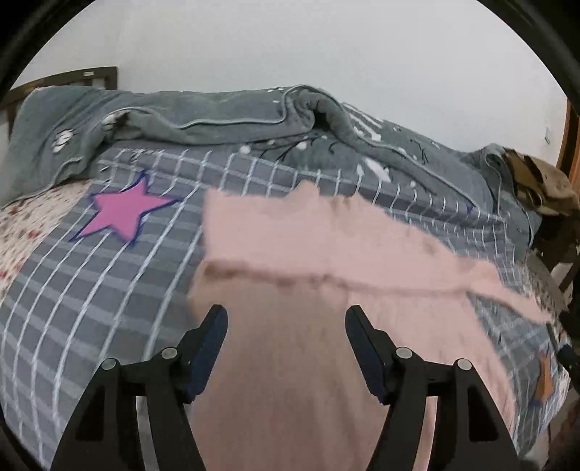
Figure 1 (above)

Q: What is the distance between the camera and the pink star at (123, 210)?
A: 26.0 cm
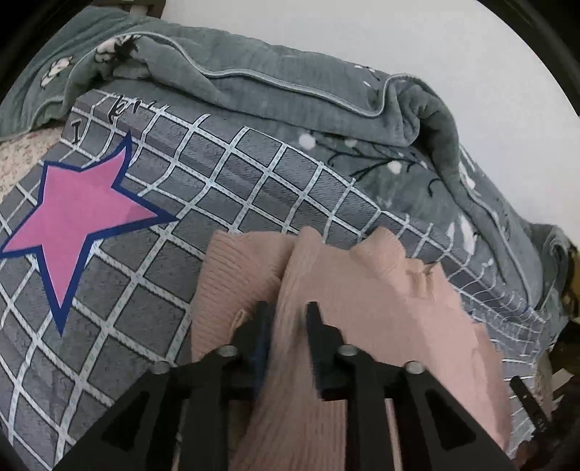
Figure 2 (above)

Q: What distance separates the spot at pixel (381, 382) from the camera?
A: 6.4 cm
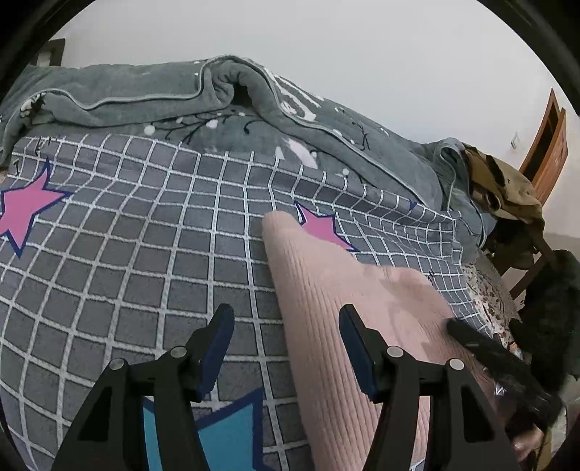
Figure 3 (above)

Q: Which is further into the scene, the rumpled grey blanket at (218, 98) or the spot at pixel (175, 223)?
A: The rumpled grey blanket at (218, 98)
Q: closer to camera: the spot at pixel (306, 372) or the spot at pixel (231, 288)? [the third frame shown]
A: The spot at pixel (306, 372)
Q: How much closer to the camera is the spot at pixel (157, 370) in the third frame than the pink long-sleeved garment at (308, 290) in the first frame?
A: 15.2 cm
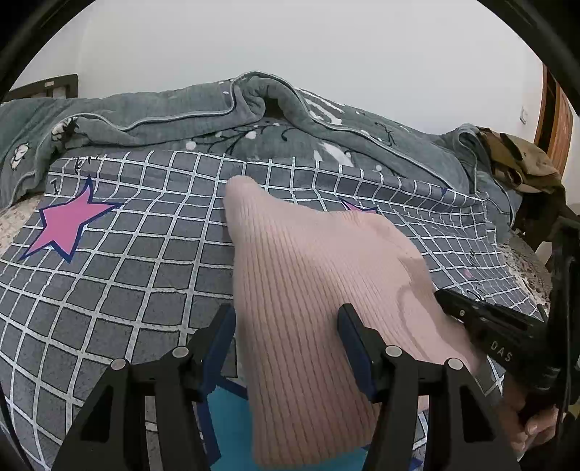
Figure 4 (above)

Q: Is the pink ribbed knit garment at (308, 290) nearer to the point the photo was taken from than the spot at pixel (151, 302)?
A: Yes
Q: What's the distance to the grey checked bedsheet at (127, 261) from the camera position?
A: 18.5 cm
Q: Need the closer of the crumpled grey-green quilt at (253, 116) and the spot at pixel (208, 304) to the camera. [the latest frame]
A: The spot at pixel (208, 304)
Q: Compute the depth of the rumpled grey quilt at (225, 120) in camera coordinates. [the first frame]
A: 37.4 cm
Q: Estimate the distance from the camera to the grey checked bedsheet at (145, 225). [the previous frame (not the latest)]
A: 22.3 cm
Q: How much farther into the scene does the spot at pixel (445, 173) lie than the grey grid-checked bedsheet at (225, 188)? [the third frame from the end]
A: 4.4 cm
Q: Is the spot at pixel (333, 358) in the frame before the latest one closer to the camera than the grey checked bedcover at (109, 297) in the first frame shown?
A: Yes
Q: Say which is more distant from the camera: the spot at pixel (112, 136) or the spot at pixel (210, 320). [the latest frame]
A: The spot at pixel (112, 136)
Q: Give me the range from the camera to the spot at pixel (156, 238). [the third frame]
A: 21.8 cm
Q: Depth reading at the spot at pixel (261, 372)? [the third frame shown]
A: 16.1 cm
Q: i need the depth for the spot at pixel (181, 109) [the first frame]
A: 37.2 cm
